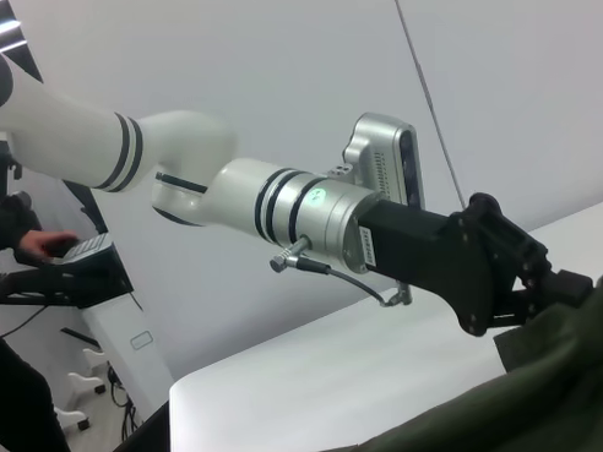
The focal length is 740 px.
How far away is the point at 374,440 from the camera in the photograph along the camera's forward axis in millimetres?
500

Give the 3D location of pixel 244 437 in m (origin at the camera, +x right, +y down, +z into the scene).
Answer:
(-0.049, 0.184, 0.642)

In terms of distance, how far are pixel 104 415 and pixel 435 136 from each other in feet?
9.54

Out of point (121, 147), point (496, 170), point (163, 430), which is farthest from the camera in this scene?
point (496, 170)

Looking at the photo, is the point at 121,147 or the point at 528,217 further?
the point at 528,217

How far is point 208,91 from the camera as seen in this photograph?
0.86 metres

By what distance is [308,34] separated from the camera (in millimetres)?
869

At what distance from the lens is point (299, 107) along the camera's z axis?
880mm

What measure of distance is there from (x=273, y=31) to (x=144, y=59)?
0.501 ft

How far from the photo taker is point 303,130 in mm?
884

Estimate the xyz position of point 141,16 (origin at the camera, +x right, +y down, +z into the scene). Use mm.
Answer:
(-181, -237, 842)

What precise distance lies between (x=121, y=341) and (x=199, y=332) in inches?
40.11

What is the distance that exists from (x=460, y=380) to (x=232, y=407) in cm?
23.7

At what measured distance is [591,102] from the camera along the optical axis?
0.93 meters

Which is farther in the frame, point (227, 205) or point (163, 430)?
point (163, 430)

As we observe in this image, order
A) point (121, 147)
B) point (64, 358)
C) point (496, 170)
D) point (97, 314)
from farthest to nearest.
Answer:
point (64, 358) > point (97, 314) > point (496, 170) > point (121, 147)

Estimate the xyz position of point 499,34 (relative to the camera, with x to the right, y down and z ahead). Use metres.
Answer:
(0.236, -0.228, 0.899)

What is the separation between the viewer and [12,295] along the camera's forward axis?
176.1 centimetres

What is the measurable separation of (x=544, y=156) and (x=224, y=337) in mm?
454

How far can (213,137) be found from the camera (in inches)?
23.69

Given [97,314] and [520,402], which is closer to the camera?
[520,402]

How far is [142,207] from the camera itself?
871 millimetres

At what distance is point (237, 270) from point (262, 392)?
0.683ft
